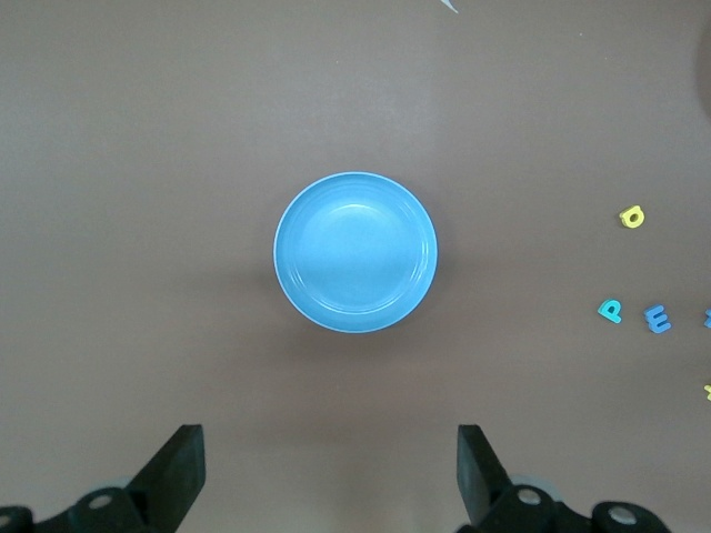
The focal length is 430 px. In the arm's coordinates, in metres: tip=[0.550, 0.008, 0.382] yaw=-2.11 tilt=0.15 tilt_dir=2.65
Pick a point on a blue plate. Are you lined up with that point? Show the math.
Blue plate: pixel (353, 241)
Going straight down, the gripper lands at: (348, 249)
Error right in the image ~ 0.007 m
Error up in the image ~ 0.009 m
Image right, in the arm's axes = (cos(yaw), sin(yaw)) = (cos(-2.11), sin(-2.11)) = (-0.513, -0.858)
Image up, in the arm's axes = (-sin(yaw), cos(yaw)) = (0.858, -0.513)
Move = error right * image right + error up * image up = 0.007 * (-0.513, -0.858) + 0.009 * (0.858, -0.513) = (0.004, -0.011) m
Target = tip + move = (0.550, 0.008) + (0.004, -0.011) = (0.554, -0.003) m
Length of the move = sqrt(0.004**2 + (-0.011)**2) = 0.012 m
Lined up (within 0.02 m)? 0.012 < 0.02, so yes
